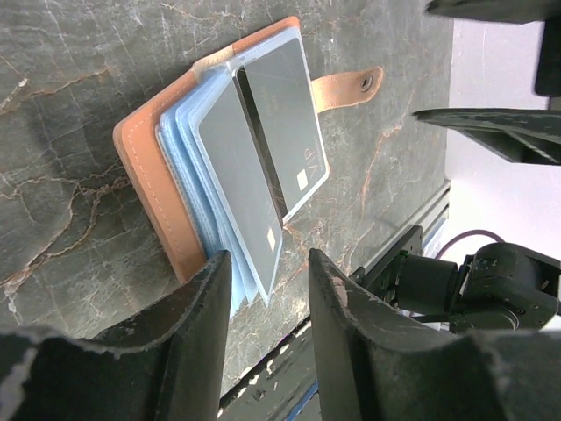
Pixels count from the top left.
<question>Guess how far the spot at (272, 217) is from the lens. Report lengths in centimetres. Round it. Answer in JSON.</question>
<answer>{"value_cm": 19}</answer>
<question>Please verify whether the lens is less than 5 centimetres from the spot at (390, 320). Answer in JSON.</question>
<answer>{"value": false}</answer>
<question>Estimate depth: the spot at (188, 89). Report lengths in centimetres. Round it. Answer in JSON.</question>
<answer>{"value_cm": 14}</answer>
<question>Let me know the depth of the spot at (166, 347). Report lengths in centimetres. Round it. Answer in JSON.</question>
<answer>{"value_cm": 6}</answer>
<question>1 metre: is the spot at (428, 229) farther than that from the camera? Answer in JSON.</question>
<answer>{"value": false}</answer>
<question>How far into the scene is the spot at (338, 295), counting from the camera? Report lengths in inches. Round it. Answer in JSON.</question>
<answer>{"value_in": 4}</answer>
